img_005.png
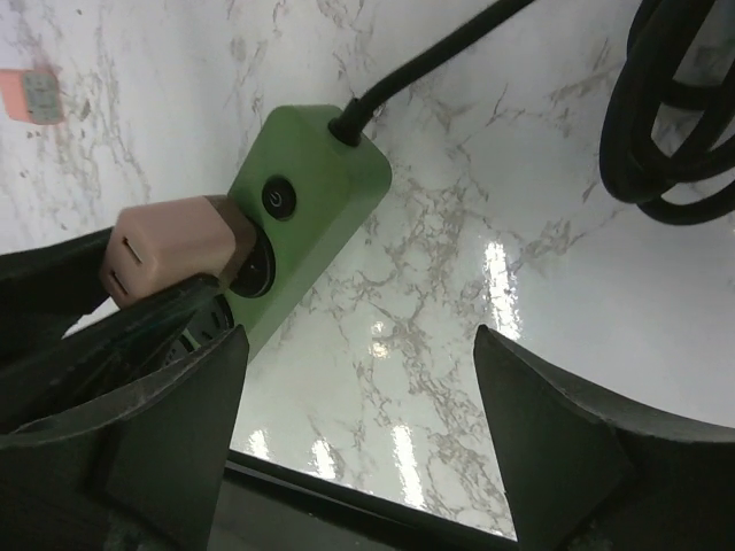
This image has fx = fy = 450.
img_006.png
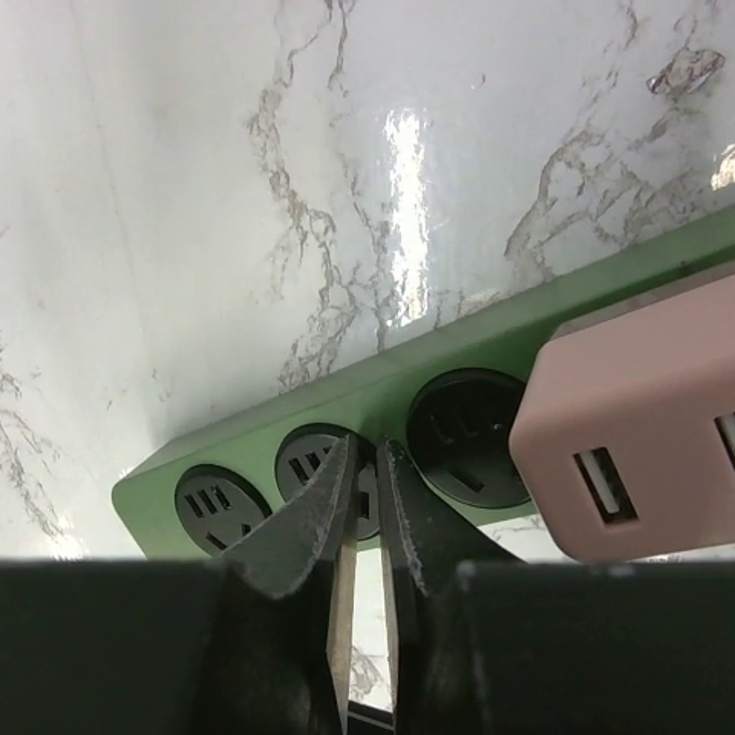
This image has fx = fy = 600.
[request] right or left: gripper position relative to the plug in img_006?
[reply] Left.
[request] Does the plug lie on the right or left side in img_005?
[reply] Left.
